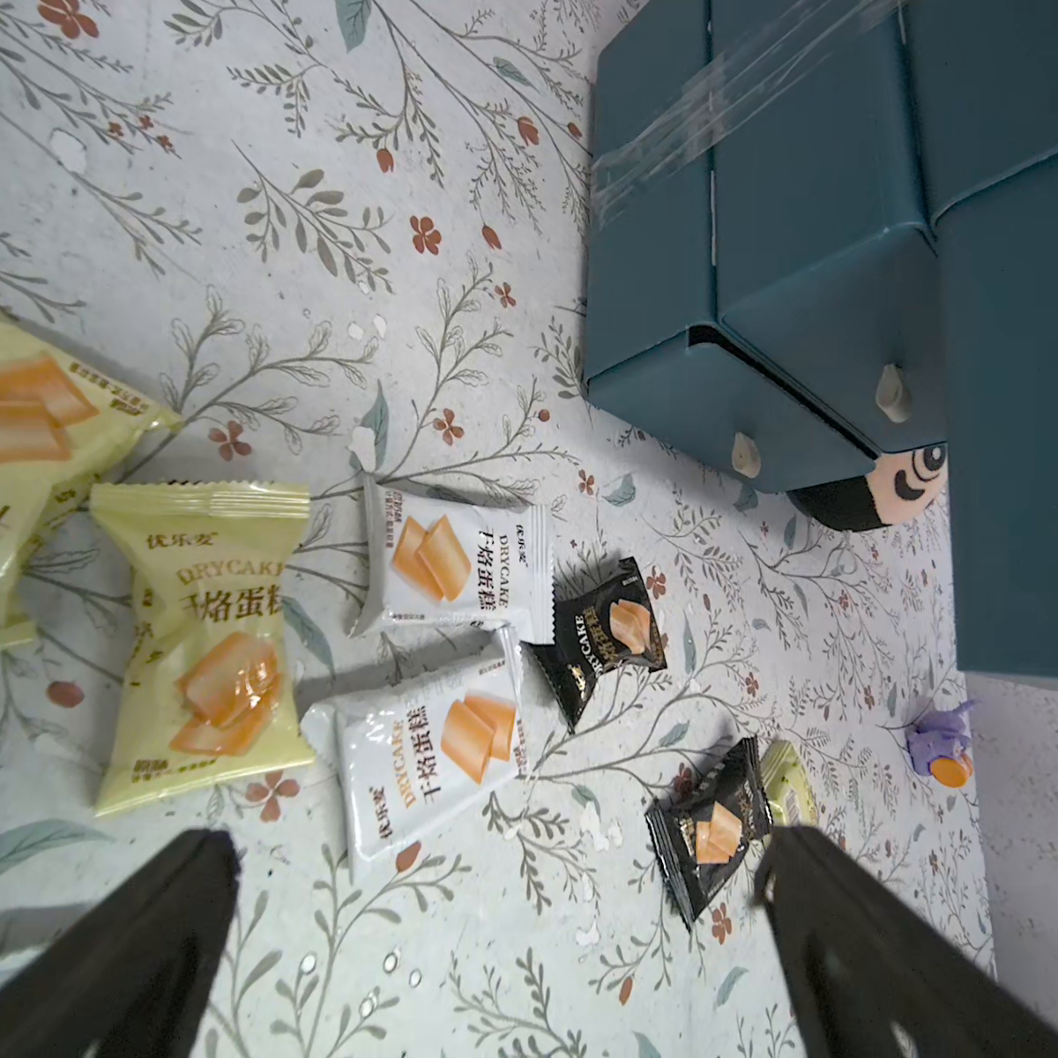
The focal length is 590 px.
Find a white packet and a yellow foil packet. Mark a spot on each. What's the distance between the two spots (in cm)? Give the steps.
White packet: at (435, 752), depth ≈ 20.0 cm
Yellow foil packet: at (203, 651), depth ≈ 14.7 cm
Offset in the image plane ≈ 6.6 cm
Depth offset = 20.0 - 14.7 = 5.3 cm
Straight-line distance = √(offset in the image plane² + depth offset²) = √(6.6² + 5.3²) = 8.5 cm
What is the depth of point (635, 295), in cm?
27.9
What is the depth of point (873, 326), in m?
0.23
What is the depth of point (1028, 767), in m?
0.64
